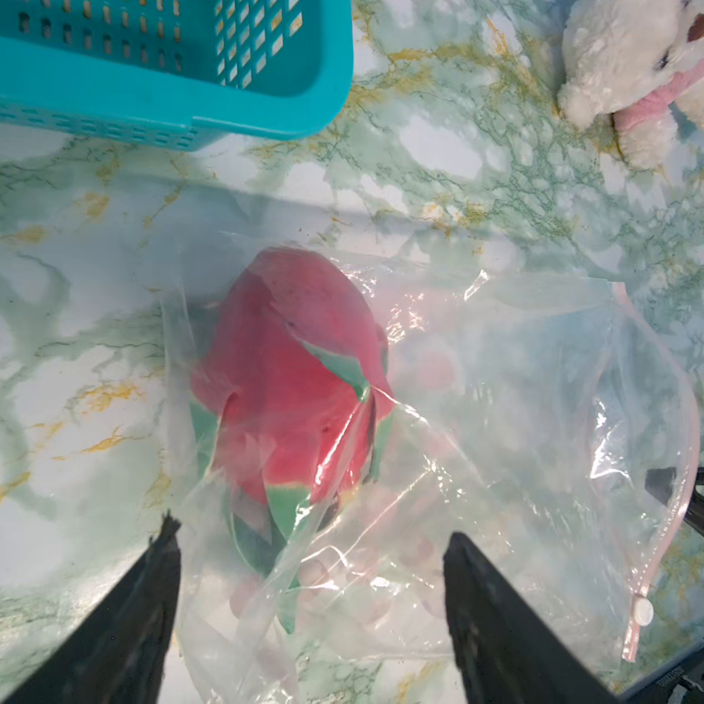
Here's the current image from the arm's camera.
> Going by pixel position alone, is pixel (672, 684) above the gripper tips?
no
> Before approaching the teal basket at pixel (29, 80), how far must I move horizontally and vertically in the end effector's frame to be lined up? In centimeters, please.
7.7 centimeters to the left, 9.7 centimeters up
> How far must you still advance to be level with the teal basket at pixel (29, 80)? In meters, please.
0.064 meters
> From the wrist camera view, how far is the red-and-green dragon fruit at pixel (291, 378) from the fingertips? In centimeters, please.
7.6 centimeters
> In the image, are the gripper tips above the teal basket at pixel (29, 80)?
no
